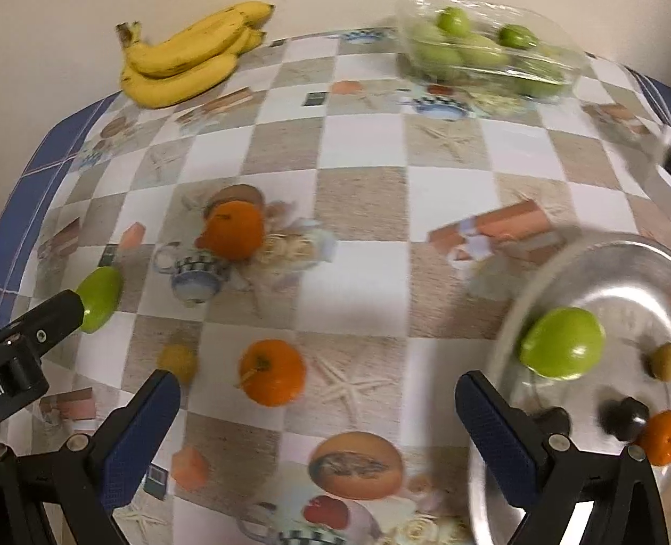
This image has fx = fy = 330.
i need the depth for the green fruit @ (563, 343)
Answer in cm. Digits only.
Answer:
13.3
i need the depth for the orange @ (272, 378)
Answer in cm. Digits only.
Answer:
15.2
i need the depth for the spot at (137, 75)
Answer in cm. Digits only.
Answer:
30.5
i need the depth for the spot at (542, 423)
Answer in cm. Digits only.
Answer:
13.2
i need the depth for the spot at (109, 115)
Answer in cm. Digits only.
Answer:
36.8
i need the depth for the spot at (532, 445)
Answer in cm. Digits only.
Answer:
6.4
